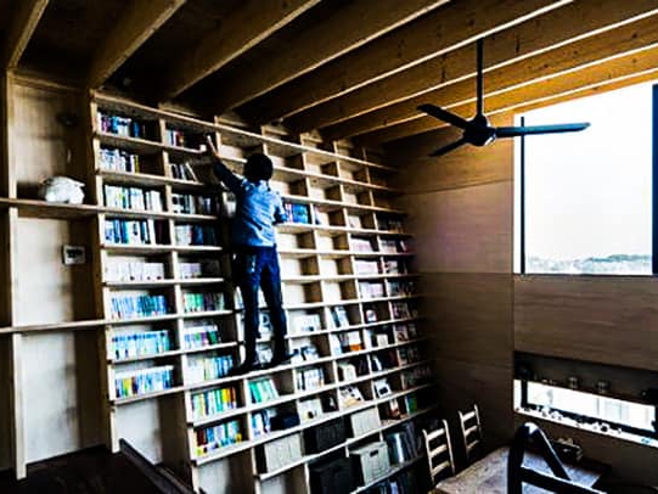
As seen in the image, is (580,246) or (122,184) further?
(580,246)

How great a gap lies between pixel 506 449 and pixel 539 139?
2.86 meters

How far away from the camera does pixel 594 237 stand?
3.86 metres

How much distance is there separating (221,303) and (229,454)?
107cm

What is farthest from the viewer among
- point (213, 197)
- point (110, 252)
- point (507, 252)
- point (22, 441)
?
point (507, 252)

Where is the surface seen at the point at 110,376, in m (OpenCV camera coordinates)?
(-1.35, 0.80, 2.88)

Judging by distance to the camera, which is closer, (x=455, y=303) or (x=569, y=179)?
(x=569, y=179)

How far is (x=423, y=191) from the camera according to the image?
16.5 ft

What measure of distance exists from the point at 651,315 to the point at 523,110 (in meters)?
2.06

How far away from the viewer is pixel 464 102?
12.0ft

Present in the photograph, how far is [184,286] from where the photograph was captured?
3.38 m

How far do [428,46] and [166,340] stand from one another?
8.43ft

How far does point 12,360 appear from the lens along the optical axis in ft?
8.53

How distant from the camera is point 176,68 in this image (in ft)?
10.5

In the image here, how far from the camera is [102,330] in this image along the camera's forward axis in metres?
2.93

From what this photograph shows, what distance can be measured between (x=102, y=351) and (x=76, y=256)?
64 centimetres

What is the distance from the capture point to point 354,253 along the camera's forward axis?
440cm

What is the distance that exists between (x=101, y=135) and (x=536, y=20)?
2.80m

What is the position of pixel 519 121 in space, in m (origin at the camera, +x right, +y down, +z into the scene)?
(1.92, -1.26, 4.47)

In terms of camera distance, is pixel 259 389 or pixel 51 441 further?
pixel 259 389

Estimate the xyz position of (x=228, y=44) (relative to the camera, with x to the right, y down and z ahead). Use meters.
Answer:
(-0.58, -1.18, 2.68)

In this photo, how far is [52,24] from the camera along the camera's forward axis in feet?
8.94

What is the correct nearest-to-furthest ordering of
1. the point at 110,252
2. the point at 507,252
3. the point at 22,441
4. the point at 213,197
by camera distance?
the point at 22,441 < the point at 110,252 < the point at 213,197 < the point at 507,252
